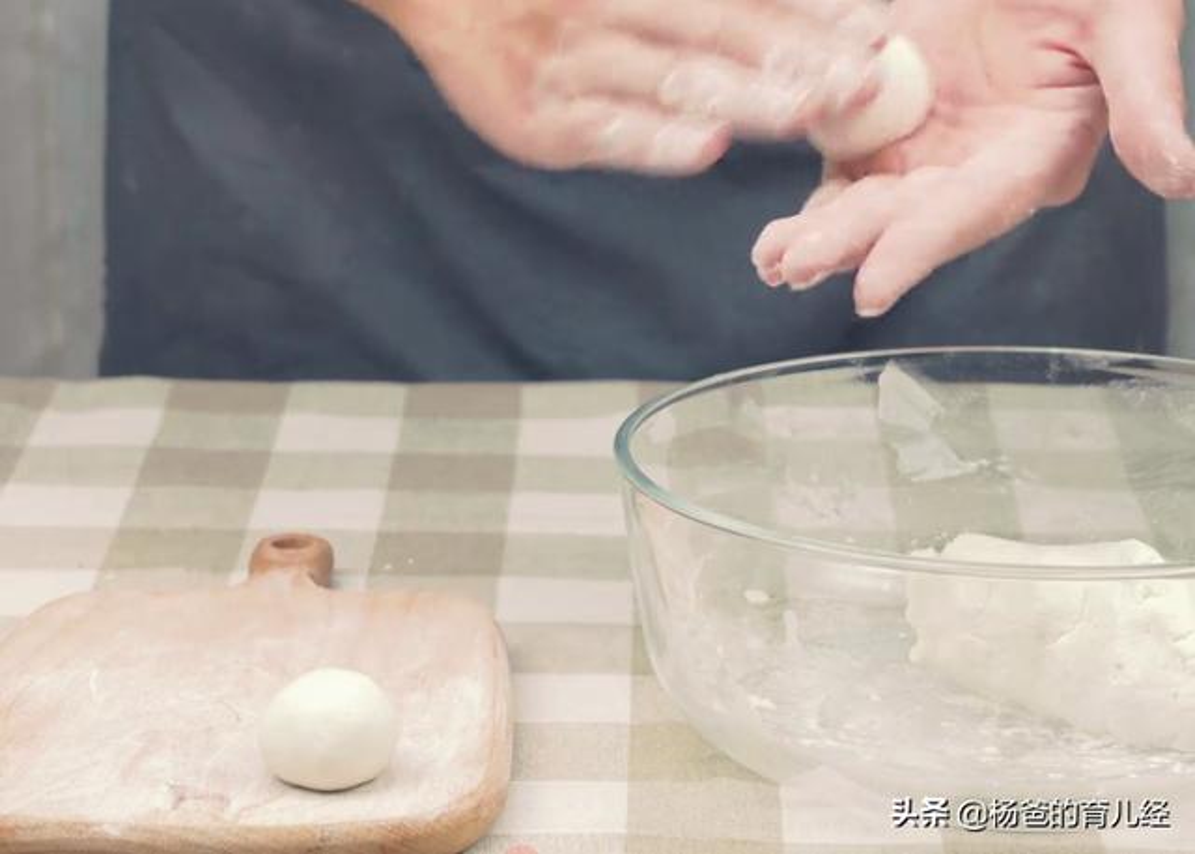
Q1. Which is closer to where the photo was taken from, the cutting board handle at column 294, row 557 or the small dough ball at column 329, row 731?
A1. the small dough ball

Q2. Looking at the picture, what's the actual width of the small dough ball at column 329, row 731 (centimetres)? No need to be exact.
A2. 4 centimetres

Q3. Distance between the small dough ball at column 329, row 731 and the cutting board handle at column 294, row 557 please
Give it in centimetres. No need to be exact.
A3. 18 centimetres

